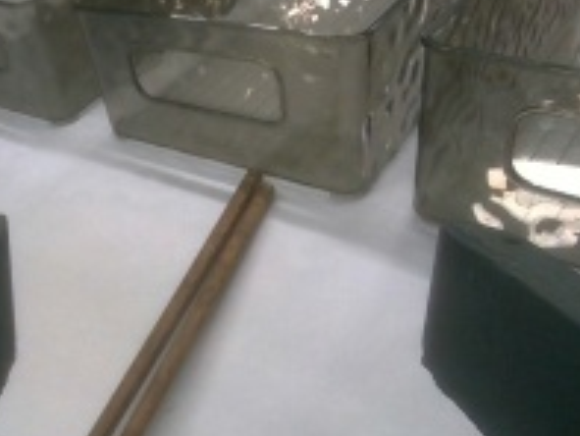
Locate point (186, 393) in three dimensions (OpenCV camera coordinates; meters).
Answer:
(-0.036, 0.060, 0.218)

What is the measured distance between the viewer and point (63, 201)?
1.003 feet

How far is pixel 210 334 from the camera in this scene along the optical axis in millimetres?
237

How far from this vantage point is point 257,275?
0.850 ft

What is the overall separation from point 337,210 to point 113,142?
0.14 metres

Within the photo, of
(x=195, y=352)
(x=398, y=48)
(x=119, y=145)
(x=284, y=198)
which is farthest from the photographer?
(x=119, y=145)

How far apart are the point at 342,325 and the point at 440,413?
0.147 ft

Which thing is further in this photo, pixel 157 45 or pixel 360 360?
pixel 157 45

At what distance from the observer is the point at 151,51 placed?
0.958 feet

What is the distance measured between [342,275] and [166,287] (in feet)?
0.23

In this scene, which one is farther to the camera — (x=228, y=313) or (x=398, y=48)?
(x=398, y=48)

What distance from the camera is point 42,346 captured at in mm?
236

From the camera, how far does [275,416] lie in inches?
8.27

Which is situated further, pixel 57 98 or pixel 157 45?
pixel 57 98

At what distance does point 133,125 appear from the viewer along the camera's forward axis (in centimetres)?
33.3

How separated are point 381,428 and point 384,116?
13.2 centimetres

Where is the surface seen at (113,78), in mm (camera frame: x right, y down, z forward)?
(-90, -72, 319)

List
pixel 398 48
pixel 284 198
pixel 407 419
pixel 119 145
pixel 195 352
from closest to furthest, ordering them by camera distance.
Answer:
1. pixel 407 419
2. pixel 195 352
3. pixel 398 48
4. pixel 284 198
5. pixel 119 145

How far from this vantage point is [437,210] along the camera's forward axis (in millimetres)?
268

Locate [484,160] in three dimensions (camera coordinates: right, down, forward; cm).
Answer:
(6.6, -2.0, 24.1)

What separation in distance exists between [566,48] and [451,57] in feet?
0.60

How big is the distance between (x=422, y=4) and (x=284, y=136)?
79mm

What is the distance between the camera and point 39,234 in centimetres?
28.8
